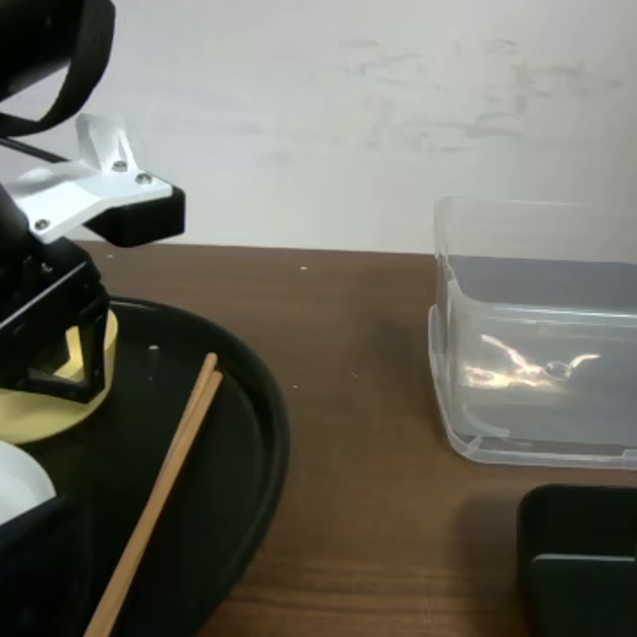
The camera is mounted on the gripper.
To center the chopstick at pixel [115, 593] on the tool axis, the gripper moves 4.1 inches to the left and 5.4 inches down.
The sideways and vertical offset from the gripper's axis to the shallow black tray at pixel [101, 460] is 6.0 inches to the left and 5.7 inches down.
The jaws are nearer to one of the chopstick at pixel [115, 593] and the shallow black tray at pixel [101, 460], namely the chopstick.
